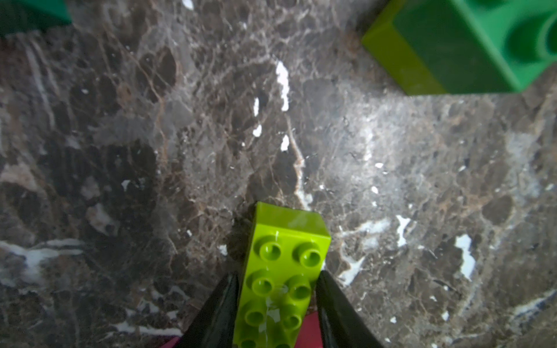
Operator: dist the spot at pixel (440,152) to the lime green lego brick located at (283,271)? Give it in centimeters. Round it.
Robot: 9 centimeters
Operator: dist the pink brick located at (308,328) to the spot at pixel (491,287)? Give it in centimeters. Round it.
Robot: 11 centimeters
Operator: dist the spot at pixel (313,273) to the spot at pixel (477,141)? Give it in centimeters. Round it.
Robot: 10 centimeters
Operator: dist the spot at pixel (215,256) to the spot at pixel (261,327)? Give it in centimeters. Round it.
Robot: 4 centimeters
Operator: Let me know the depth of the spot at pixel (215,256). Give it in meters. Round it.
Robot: 0.10 meters
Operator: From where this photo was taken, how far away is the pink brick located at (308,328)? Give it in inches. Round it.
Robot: 4 inches
